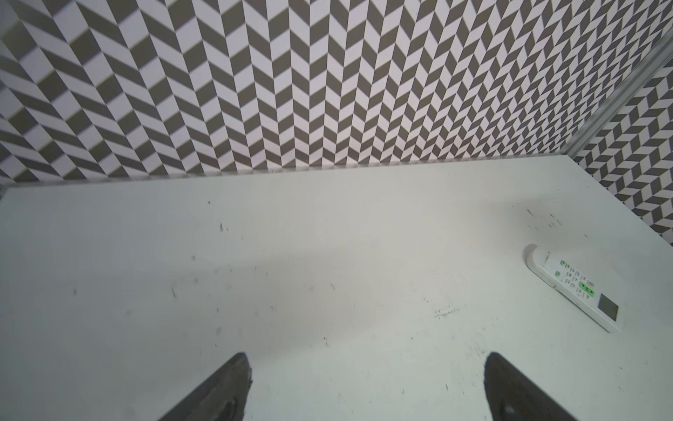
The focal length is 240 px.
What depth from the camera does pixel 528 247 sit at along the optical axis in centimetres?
43.1

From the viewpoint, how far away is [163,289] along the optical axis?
274 mm

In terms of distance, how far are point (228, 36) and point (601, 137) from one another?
897 mm

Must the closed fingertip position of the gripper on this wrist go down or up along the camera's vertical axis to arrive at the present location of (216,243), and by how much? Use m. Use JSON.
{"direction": "up", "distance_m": 0.033}

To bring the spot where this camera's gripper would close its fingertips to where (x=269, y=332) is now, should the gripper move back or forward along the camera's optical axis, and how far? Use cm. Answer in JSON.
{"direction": "forward", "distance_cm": 17.4}

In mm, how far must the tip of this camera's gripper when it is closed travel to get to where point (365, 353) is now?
197

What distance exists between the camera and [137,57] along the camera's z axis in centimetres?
28.0

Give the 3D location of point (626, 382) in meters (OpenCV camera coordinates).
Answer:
(0.353, 0.189, 0.314)

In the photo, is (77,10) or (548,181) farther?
(548,181)

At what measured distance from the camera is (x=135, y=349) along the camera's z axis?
0.776 feet

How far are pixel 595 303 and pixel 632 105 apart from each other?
55.5 centimetres

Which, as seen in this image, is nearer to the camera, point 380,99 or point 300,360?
point 300,360

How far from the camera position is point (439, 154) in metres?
0.547

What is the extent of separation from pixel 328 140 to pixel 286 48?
0.477ft

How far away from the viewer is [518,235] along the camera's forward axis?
0.444m

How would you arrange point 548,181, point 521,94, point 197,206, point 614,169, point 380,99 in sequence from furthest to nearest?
point 614,169
point 548,181
point 521,94
point 380,99
point 197,206

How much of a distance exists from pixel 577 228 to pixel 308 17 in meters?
0.599

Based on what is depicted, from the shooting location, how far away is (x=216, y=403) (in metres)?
0.070

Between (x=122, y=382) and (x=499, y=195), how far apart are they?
0.616m

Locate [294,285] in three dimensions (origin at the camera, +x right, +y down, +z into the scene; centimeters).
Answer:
(-8.7, 6.7, 30.5)

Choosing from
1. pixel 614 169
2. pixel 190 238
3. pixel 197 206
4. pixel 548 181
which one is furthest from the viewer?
pixel 614 169

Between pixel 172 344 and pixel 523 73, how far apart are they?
67.2 cm

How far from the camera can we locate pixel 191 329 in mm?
255

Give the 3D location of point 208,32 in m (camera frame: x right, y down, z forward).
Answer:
(-0.184, -0.220, 0.282)

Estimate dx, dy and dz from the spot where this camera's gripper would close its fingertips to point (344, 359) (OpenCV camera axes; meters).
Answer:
(-0.021, 0.085, 0.171)

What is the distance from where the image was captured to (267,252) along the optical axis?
0.325 m

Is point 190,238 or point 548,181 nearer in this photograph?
point 190,238
